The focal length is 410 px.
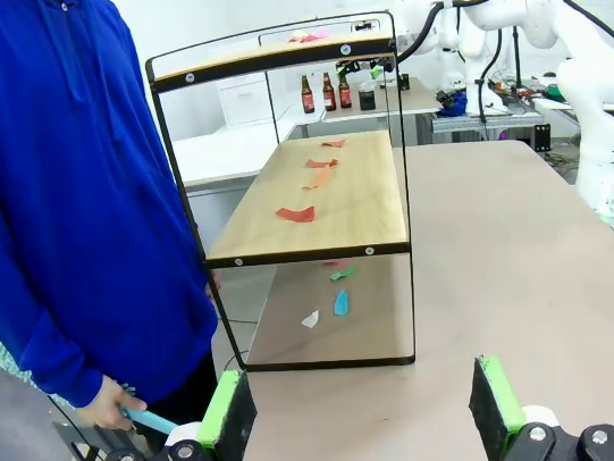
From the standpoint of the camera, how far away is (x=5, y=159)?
42.0 cm

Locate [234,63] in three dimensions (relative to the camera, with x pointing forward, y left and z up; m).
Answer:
(0.308, 0.059, 0.133)

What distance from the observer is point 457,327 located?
0.48 m

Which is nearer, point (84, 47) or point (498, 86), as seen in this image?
point (84, 47)

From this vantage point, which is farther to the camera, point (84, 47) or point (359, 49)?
point (84, 47)

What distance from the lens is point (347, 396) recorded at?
0.42m

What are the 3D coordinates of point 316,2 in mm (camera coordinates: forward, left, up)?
(3154, -51, 1939)

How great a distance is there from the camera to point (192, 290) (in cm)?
71.0

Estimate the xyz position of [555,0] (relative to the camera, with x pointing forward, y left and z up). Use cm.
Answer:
(77.8, -60.2, 58.3)

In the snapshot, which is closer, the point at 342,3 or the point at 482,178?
the point at 482,178

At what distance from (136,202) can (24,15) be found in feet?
1.12

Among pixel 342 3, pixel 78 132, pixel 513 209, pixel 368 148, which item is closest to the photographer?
pixel 78 132

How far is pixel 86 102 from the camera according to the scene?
509 millimetres

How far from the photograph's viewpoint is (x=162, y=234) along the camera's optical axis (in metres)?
0.66

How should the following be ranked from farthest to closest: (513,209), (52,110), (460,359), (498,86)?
(498,86)
(513,209)
(52,110)
(460,359)

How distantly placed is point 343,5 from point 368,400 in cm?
348.0

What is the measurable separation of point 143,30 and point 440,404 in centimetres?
208.7

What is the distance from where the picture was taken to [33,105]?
0.44 m

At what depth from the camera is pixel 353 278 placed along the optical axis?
610 millimetres

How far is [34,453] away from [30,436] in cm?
12.0

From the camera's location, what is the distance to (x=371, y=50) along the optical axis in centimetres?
29.1

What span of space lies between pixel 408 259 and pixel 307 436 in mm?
337

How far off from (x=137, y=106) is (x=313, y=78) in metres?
1.65
